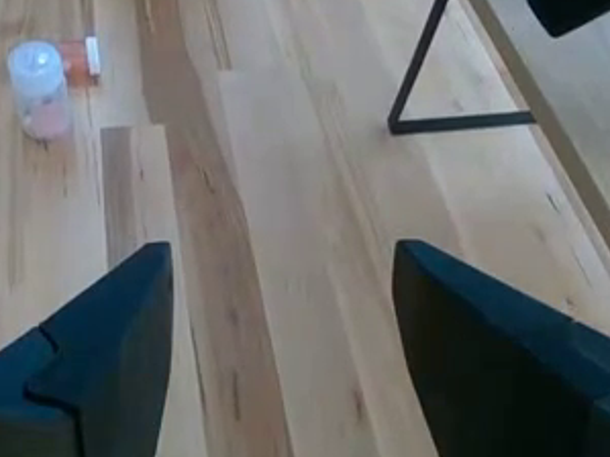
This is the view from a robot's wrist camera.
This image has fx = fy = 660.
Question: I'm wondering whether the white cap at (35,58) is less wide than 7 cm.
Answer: yep

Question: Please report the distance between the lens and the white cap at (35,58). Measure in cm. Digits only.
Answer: 41.2

